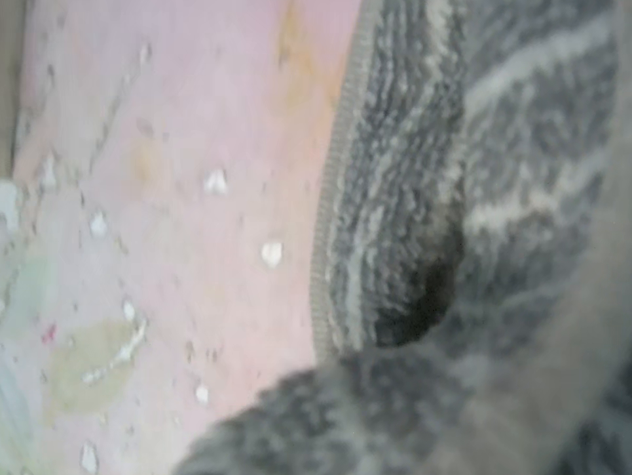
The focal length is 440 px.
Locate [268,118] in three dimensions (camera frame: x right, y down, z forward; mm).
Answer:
(-10, -26, 114)

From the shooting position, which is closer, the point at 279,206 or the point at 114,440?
the point at 279,206

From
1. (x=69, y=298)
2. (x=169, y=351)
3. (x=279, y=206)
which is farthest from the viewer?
(x=69, y=298)

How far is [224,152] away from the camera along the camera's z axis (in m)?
0.122

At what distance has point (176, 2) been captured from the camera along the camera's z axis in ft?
0.413

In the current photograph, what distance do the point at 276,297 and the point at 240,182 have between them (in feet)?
0.093

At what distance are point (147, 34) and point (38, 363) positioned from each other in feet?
0.370

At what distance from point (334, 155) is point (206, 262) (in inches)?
1.97

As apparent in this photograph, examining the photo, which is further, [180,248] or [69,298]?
[69,298]

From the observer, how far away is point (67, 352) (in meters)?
0.166

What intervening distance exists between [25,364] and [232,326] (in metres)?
0.098

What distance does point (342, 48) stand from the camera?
0.332ft

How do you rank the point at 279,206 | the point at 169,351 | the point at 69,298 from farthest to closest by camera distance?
the point at 69,298 → the point at 169,351 → the point at 279,206

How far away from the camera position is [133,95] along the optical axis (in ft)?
0.450

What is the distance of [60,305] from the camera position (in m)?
0.165

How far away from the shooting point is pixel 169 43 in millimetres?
128

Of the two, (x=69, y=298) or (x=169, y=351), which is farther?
(x=69, y=298)

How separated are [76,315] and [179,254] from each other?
5.1cm

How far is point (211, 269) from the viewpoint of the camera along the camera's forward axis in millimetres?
128

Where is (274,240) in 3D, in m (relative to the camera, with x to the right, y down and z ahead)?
(-0.009, 0.001, 0.116)

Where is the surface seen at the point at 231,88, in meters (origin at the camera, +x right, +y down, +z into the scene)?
(-0.019, -0.033, 0.119)

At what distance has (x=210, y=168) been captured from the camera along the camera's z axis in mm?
125

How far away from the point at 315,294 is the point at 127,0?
88 mm
